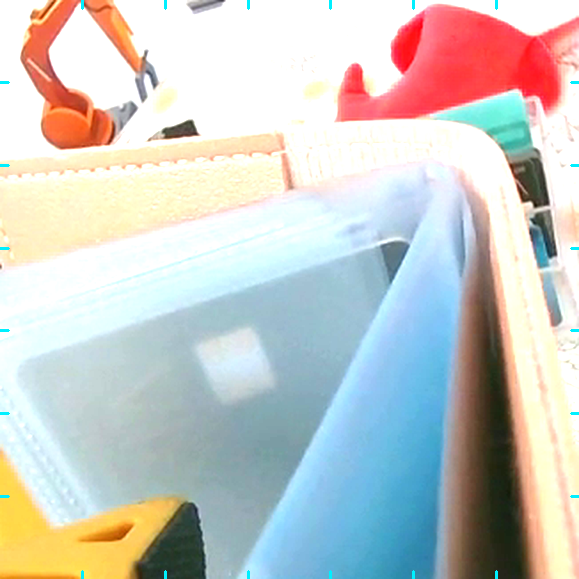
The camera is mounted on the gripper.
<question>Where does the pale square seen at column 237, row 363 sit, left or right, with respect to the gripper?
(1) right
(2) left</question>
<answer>2</answer>
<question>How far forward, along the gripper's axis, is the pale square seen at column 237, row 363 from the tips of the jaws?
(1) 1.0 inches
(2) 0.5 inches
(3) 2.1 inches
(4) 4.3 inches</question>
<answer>2</answer>
